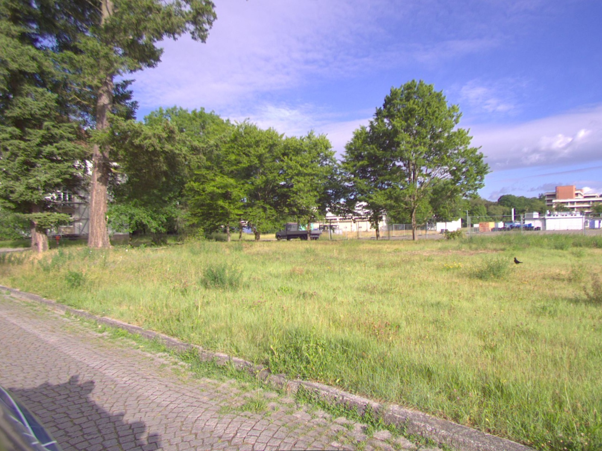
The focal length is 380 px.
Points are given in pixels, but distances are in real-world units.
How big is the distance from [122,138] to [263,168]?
69.0 ft

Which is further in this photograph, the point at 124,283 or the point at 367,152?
the point at 367,152

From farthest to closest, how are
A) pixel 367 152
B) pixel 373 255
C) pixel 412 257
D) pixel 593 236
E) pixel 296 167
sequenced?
pixel 296 167 → pixel 367 152 → pixel 593 236 → pixel 373 255 → pixel 412 257

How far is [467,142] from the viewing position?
25.3 m

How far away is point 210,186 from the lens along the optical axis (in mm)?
32430

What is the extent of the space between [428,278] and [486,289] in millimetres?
1696

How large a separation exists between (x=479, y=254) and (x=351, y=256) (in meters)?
6.27

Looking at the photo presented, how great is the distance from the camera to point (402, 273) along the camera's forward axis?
10989mm

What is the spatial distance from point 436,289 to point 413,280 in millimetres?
902

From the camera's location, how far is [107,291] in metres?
8.04

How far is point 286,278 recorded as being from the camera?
1034 centimetres

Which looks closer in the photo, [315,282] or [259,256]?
[315,282]

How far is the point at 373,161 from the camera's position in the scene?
27227mm

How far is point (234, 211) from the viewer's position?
31675 mm

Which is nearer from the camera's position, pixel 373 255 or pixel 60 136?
pixel 373 255

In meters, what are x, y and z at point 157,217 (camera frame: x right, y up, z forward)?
(-8.58, 0.50, 22.88)

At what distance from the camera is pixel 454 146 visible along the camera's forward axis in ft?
81.0

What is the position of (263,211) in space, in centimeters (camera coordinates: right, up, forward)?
(-349, 128, 3584)

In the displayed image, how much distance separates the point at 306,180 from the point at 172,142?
47.6 feet

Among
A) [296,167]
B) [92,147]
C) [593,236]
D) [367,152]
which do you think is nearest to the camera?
[593,236]

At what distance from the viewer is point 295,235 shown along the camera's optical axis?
47850 mm

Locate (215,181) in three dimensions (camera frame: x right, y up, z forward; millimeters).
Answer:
(-7491, 3810, 33523)

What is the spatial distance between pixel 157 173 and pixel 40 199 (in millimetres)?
5996
